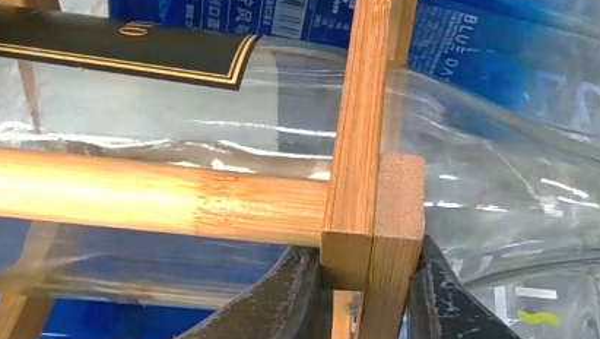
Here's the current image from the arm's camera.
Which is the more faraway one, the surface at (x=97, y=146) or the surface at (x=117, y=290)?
the surface at (x=117, y=290)

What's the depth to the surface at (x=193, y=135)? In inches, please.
roughly 6.6 inches

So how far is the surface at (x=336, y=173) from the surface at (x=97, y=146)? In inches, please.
roughly 3.1 inches

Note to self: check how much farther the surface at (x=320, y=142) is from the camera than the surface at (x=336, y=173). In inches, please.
roughly 1.8 inches

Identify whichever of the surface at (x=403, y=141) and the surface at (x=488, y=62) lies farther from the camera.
the surface at (x=488, y=62)

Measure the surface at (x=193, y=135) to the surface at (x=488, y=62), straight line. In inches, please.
roughly 5.8 inches

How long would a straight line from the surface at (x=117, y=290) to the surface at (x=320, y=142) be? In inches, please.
roughly 3.2 inches

